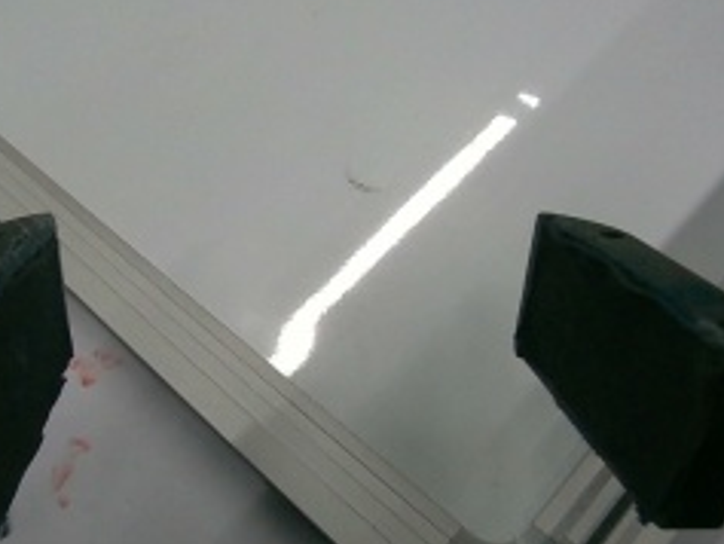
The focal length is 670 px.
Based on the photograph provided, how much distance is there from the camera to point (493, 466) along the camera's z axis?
0.401 ft

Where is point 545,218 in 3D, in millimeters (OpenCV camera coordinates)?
(27, -8, 106)

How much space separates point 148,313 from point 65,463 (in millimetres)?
37

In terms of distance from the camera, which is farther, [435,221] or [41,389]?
[435,221]

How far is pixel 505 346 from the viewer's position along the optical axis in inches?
5.28

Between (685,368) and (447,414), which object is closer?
(685,368)

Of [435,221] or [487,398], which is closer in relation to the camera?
[487,398]

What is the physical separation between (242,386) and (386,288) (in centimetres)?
3.7

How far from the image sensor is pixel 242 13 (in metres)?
0.195

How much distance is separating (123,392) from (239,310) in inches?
1.28

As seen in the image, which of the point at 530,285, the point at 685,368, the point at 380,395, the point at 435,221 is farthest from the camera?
the point at 435,221

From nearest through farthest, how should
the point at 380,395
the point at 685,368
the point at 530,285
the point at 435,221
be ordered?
the point at 685,368, the point at 530,285, the point at 380,395, the point at 435,221

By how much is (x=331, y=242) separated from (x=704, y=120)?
8.5 cm

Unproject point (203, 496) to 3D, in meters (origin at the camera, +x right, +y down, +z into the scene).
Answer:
(-0.032, 0.045, 0.129)

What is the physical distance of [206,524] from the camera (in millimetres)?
126

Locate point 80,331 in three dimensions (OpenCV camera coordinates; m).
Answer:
(-0.067, 0.014, 0.151)

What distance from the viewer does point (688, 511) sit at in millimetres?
84

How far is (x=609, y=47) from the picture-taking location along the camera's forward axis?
0.569 feet

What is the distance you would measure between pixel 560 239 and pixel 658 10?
4.18 inches

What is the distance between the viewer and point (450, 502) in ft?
0.390

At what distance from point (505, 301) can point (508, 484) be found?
0.037 meters

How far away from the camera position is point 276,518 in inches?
4.98

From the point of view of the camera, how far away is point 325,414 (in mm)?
127
